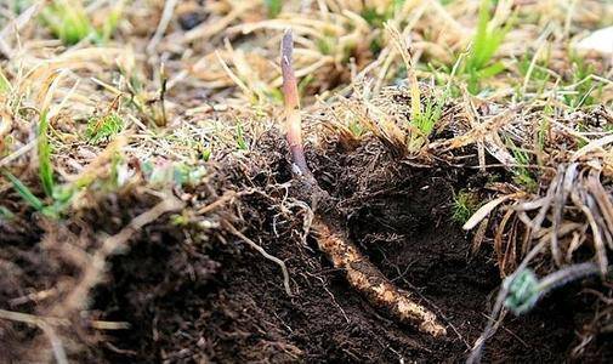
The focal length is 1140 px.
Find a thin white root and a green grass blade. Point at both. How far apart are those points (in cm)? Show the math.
Thin white root: at (264, 254), depth ≈ 26.9 cm
Green grass blade: at (45, 157), depth ≈ 26.1 cm
Difference in the image plane ≈ 5.5 cm
Depth difference = 26.9 − 26.1 = 0.8 cm
Total distance = √(difference in the image plane² + depth difference²) = √(5.5² + 0.8²) = 5.6 cm
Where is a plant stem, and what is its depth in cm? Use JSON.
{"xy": [293, 106], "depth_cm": 29.1}
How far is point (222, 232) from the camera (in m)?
0.267
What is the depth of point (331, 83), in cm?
39.6
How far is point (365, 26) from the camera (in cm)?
40.2
